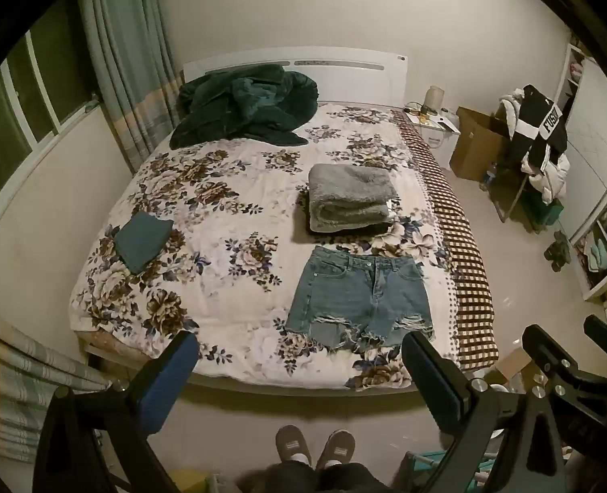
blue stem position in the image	not in frame
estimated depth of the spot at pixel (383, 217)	86 cm
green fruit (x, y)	green fruit not found
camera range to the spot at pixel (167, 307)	81 cm
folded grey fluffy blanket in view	true
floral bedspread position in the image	(233, 196)
